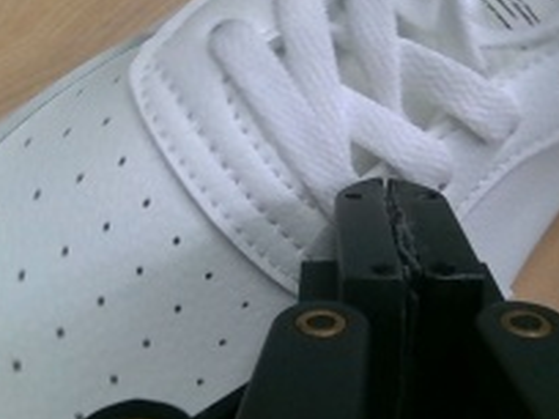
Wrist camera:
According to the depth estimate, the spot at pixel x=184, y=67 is 12 cm from the camera.
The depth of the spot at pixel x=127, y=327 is 11 cm.
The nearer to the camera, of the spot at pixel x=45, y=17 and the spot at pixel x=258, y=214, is the spot at pixel x=258, y=214.
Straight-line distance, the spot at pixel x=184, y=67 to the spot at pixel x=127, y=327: 5 cm.
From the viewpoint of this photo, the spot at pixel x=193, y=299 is 11 cm away.
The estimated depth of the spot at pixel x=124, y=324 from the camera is 11 cm.
